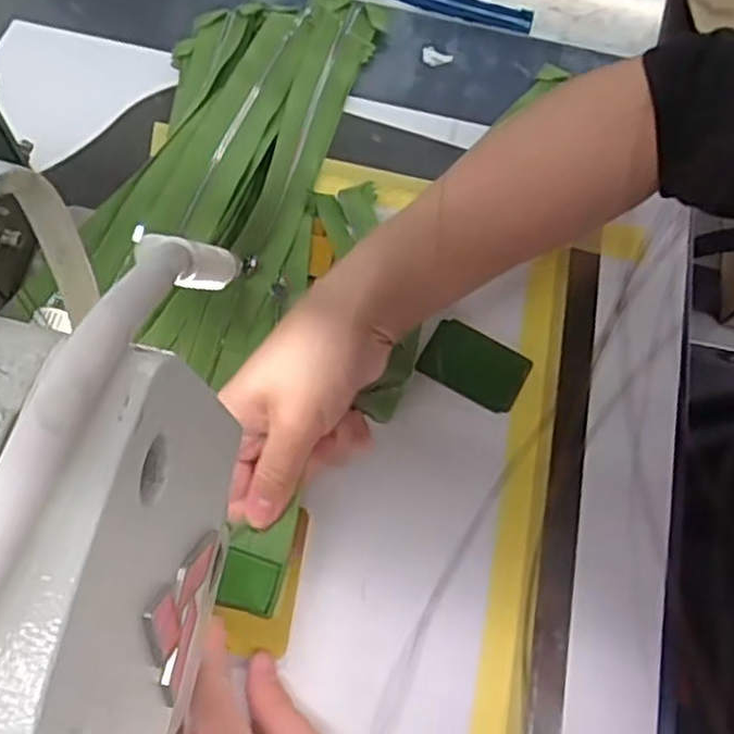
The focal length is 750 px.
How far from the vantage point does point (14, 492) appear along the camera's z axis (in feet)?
0.349

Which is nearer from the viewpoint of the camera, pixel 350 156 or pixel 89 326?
pixel 89 326

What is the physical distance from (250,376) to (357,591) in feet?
0.424

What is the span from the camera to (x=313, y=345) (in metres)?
0.313

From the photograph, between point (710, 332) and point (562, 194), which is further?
point (710, 332)

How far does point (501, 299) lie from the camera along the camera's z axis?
0.422 metres

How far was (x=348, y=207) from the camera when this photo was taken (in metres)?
0.438

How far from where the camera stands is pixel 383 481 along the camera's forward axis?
0.387m

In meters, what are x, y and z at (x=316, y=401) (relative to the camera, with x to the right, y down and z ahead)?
(-0.021, 0.015, 0.313)

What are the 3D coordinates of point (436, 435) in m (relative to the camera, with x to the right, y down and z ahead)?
(0.037, 0.036, 0.395)

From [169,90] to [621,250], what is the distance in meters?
0.288

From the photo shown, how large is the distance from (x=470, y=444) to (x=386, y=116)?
21.1 cm

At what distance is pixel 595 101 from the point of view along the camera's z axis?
1.197ft

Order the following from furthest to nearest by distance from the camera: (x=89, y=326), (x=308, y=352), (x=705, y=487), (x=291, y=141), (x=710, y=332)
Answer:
(x=710, y=332)
(x=705, y=487)
(x=291, y=141)
(x=308, y=352)
(x=89, y=326)

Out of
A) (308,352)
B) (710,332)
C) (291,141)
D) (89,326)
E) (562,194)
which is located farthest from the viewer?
(710,332)

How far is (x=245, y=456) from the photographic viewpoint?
1.105 ft

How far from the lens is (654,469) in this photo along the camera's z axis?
424mm

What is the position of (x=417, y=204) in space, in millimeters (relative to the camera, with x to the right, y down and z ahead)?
(23, -74, 344)

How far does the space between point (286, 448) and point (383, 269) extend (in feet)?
0.290

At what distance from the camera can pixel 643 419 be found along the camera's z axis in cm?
43.4

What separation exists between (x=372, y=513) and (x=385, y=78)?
27.4 cm

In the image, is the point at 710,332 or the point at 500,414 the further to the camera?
the point at 710,332

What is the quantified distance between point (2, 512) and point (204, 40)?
42.3 centimetres
